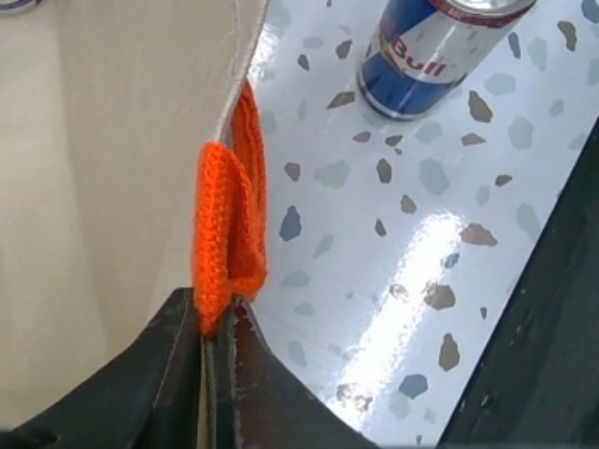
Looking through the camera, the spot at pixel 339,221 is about 37 cm away.
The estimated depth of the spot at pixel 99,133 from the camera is 33 cm.
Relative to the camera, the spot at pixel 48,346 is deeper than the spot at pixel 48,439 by 27 cm.
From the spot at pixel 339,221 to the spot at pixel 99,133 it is 14 cm.
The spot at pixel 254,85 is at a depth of 38 cm.
